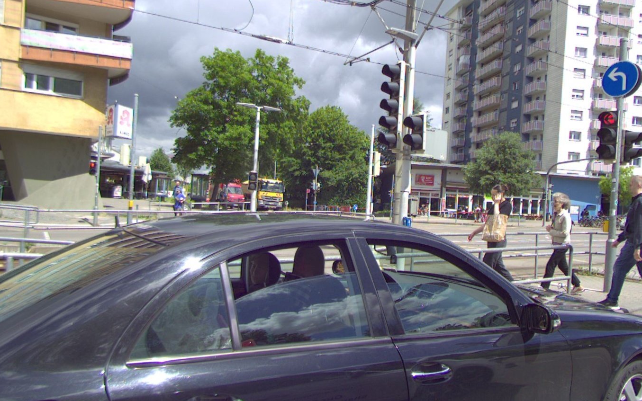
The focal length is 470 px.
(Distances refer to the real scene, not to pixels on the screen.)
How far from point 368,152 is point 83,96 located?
15.0m

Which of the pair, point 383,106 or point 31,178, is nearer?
point 383,106

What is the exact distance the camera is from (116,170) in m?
47.8

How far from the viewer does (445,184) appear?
5872 cm

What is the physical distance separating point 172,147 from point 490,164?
110 ft

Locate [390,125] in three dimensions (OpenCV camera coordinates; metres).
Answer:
(1.13, -1.17, 7.56)

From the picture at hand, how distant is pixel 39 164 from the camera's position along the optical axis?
2333 centimetres

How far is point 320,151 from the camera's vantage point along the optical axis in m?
62.2

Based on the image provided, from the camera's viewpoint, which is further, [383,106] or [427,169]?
[427,169]

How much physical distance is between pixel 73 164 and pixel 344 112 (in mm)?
46437

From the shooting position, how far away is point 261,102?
101 feet

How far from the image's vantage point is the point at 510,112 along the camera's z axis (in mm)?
72130

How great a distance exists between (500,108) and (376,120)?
74816mm

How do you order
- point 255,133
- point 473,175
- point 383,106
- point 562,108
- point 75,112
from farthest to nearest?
1. point 562,108
2. point 473,175
3. point 255,133
4. point 75,112
5. point 383,106

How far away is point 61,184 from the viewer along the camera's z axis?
23.6m

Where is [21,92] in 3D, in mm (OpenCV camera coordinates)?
(-13975, -4866, 21870)

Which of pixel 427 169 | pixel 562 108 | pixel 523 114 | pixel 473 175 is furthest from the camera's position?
pixel 523 114

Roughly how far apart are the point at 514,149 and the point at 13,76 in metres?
43.9

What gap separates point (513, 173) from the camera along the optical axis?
48.6 m

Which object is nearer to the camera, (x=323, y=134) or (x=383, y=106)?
(x=383, y=106)

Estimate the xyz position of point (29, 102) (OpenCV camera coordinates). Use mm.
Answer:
(-13691, -4448, 22023)

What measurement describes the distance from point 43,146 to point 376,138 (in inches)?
857

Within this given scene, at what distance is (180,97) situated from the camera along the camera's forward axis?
29.3 m
